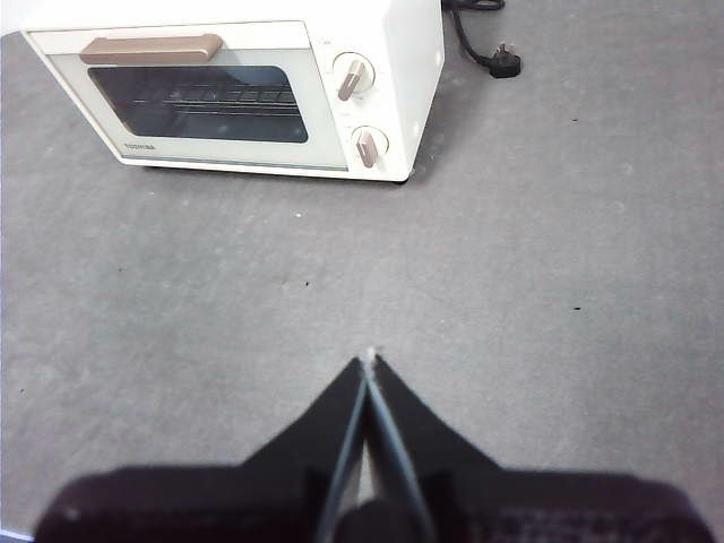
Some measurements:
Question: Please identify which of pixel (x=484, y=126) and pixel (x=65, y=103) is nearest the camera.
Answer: Pixel (x=484, y=126).

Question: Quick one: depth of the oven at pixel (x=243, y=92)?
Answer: Roughly 48.6 cm.

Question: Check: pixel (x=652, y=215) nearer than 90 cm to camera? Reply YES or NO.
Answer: YES.

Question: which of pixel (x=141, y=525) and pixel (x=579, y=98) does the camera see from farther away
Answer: Pixel (x=579, y=98).

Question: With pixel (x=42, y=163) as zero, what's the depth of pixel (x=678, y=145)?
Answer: Roughly -17.5 cm.

